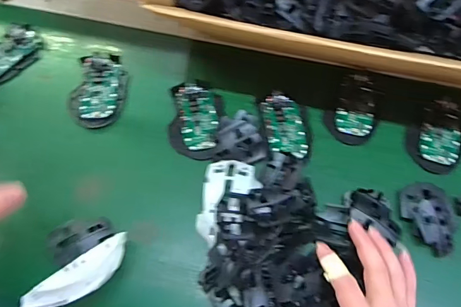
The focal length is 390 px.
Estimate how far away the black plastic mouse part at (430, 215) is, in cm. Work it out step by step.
Edges: (404, 187), (452, 251)
True span ≈ 9.3 cm
Span in the image = √((452 - 404)² + (251 - 187)²) = 80 px
Distance = focal length · true span / span in the image = 390 · 9.3 / 80 = 45.3 cm
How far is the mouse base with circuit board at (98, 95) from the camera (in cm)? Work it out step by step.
Edges: (98, 52), (98, 129)
True span ≈ 10.5 cm
Span in the image = 129 - 52 = 77 px
Distance = focal length · true span / span in the image = 390 · 10.5 / 77 = 53.2 cm
